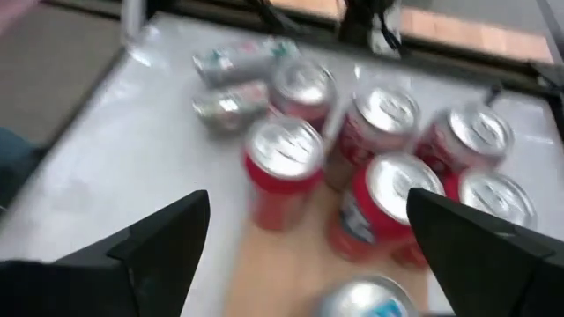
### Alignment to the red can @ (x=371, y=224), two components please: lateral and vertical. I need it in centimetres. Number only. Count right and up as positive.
(+5.5, -5.9)

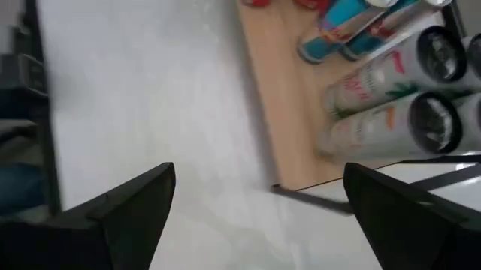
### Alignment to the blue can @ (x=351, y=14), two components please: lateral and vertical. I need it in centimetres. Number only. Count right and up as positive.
(+10.8, +8.6)

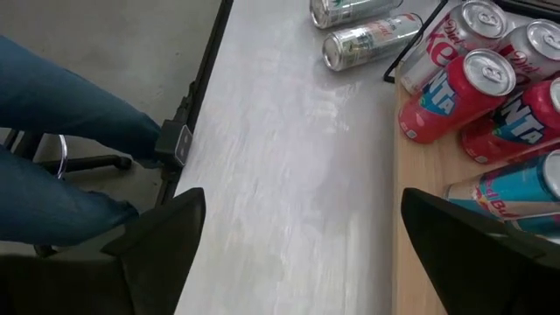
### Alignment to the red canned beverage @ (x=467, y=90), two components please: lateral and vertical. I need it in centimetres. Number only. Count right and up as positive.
(+17.4, +2.2)

